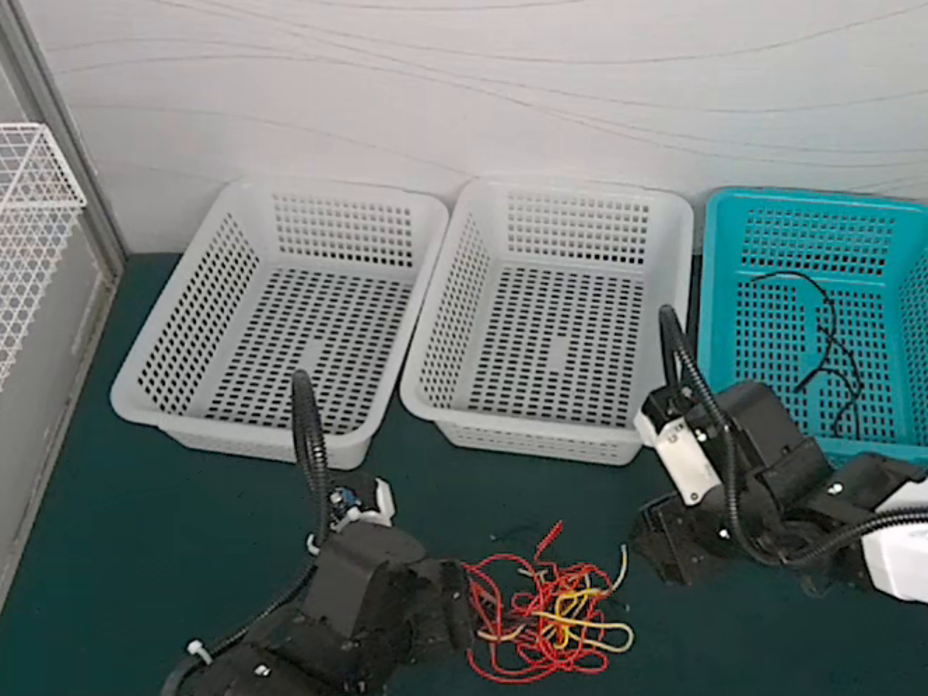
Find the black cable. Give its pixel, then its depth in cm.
(834, 343), 115.9 cm
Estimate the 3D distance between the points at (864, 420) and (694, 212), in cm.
29.5
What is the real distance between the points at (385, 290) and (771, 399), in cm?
63.1
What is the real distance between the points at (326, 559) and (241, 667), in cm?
7.9
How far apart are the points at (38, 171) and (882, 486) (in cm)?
64.6
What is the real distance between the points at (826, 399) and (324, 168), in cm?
62.5
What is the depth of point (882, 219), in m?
1.17
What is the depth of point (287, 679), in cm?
61.1
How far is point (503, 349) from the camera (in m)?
1.15
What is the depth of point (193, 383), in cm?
109.2
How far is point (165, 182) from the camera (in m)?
1.18
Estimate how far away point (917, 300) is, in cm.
114.0
